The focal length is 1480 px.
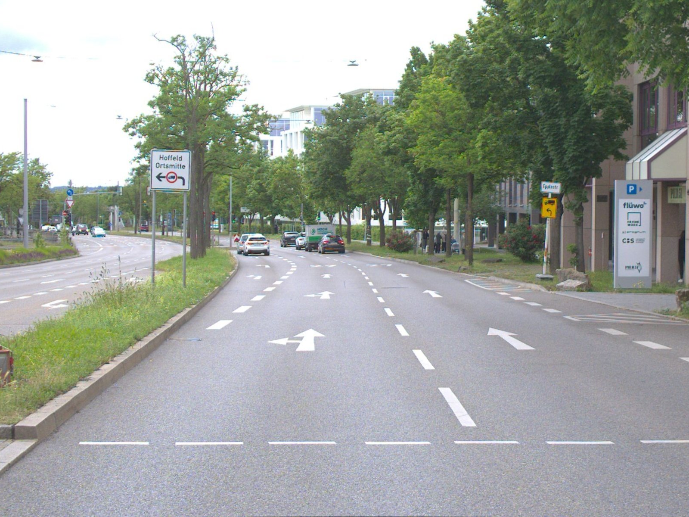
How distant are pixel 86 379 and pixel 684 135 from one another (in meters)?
33.2

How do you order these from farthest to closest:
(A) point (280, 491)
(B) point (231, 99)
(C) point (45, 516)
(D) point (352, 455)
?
1. (B) point (231, 99)
2. (D) point (352, 455)
3. (A) point (280, 491)
4. (C) point (45, 516)

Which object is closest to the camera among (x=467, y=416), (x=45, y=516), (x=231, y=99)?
(x=45, y=516)

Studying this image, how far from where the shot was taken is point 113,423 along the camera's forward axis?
39.7ft

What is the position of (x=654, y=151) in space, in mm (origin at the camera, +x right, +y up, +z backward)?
(10300, 3553, -48970)

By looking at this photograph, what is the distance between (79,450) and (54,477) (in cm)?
135

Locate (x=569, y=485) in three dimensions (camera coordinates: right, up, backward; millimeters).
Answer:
(1396, -1404, -9180)

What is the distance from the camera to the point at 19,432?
419 inches

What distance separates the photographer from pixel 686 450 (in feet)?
35.5

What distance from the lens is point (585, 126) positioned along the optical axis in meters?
45.6

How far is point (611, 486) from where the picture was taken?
9.22m

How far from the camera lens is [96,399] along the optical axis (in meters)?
13.2

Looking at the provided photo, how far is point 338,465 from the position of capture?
9987 mm

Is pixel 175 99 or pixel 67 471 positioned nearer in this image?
pixel 67 471

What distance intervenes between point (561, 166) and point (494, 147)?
12.6ft

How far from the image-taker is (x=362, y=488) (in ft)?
29.7

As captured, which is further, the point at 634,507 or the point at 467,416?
the point at 467,416

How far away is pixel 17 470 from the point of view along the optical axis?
942cm

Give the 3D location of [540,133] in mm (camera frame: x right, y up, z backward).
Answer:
(7008, 4455, -52809)

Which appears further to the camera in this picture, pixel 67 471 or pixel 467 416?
pixel 467 416

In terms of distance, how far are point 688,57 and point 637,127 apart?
28.0 m

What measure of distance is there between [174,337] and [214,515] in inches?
545

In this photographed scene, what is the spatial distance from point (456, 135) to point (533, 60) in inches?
619
